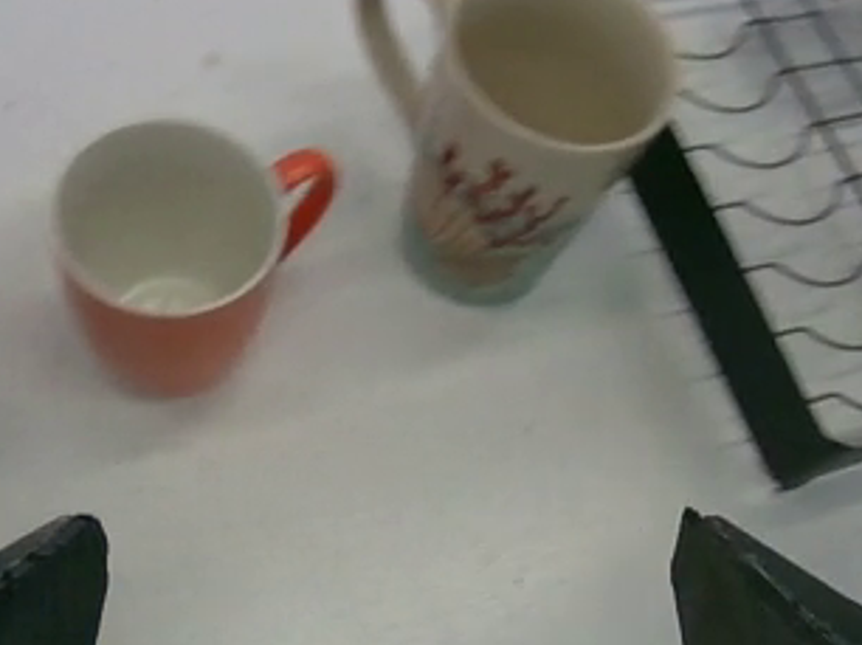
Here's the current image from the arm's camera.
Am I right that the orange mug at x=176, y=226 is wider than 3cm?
yes
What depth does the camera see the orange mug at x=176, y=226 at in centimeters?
43.1cm
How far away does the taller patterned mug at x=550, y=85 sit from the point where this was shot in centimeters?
46.2cm
